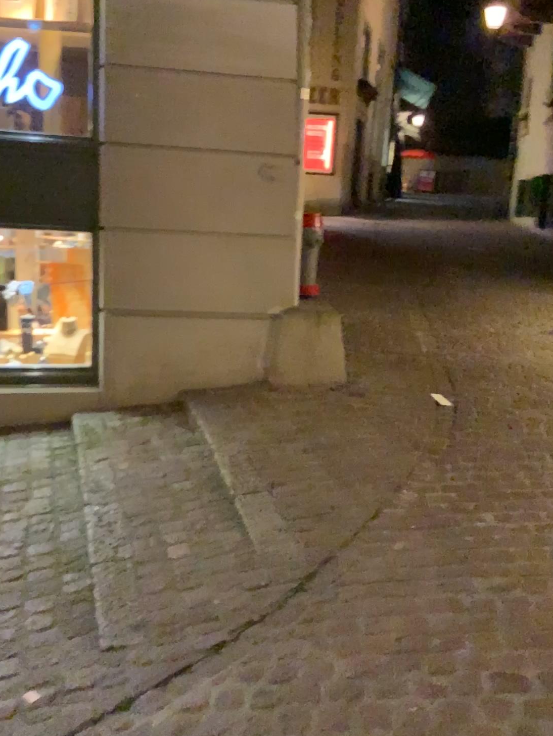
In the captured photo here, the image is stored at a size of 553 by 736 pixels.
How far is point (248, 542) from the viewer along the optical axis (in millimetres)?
3096

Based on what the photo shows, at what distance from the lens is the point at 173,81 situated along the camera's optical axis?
451 cm

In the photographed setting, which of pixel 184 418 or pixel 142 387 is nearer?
pixel 184 418

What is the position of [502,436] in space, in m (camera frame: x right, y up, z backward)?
(1.13, -0.34, -4.03)

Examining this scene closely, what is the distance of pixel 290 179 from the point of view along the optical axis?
15.7 ft

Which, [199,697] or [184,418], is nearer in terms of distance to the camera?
[199,697]

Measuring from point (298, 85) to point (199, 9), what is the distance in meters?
0.68

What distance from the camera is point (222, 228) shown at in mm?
4739

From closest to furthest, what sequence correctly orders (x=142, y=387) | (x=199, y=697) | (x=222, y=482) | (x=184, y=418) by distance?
(x=199, y=697), (x=222, y=482), (x=184, y=418), (x=142, y=387)

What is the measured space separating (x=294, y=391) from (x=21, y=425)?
1.59 m

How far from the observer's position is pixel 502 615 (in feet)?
8.14

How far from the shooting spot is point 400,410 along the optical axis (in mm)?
4402

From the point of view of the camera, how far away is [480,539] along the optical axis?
9.84ft

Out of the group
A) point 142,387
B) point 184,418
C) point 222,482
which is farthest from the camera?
point 142,387

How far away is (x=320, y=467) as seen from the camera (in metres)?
3.72

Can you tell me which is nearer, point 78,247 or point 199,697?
point 199,697

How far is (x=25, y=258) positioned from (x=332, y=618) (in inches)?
121

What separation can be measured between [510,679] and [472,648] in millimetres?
170

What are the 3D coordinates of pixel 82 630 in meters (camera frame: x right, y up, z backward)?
(-0.63, -0.85, -2.60)

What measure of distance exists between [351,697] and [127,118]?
343 centimetres

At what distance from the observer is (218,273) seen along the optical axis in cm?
479

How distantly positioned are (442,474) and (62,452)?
1935 millimetres

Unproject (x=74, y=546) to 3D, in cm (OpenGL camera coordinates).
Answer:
(-80, -71, -317)
